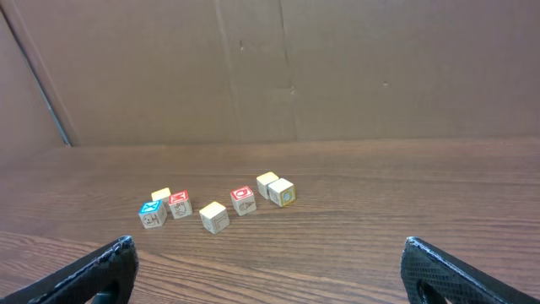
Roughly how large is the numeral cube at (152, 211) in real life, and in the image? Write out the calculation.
Physical size ≈ 3.9 cm
Opposite edges: (151, 202), (155, 226)
Apparent size = √((155 − 151)² + (226 − 202)²) = 24 px
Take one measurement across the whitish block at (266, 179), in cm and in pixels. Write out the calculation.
Physical size ≈ 3.7 cm
Opposite edges: (260, 192), (270, 172)
Apparent size = √((270 − 260)² + (192 − 172)²) = 22 px
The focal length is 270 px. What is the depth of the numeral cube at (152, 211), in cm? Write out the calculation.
Depth = focal length × physical size / apparent size = 270 × 3.9 / 24 = 43.9 cm
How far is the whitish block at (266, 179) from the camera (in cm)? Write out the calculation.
Depth = focal length × physical size / apparent size = 270 × 3.7 / 22 = 45.4 cm
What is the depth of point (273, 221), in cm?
40.0
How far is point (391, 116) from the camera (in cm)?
56.5
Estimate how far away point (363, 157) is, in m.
0.530
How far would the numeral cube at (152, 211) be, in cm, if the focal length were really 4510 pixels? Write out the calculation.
Depth = focal length × physical size / apparent size = 4510 × 3.9 / 24 = 732.9 cm
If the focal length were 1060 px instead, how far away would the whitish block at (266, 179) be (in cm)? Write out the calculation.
Depth = focal length × physical size / apparent size = 1060 × 3.7 / 22 = 178.3 cm
